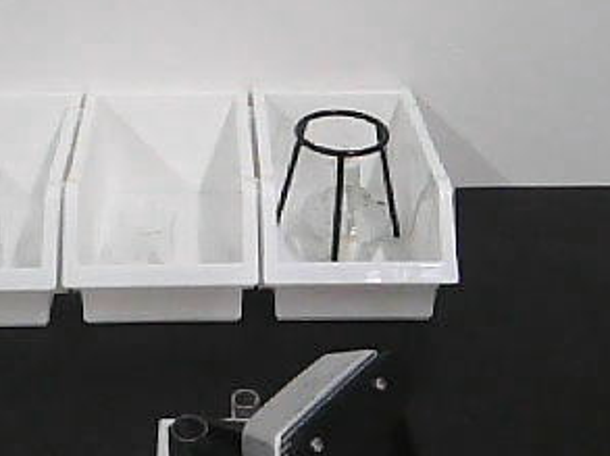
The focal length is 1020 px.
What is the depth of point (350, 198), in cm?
90.2
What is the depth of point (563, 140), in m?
1.026
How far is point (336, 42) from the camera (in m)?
0.971
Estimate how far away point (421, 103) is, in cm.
98.9
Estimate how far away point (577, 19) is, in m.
0.971
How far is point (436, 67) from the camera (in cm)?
98.4
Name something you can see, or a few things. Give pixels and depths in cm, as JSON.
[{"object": "clear glass flask", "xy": [365, 228], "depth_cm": 91.7}, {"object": "small clear glass beaker", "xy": [146, 246], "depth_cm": 92.2}, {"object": "black wire tripod stand", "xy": [300, 130], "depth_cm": 98.8}]
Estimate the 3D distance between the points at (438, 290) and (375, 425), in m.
0.416
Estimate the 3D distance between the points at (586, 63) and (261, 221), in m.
0.389
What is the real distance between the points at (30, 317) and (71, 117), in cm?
19.9
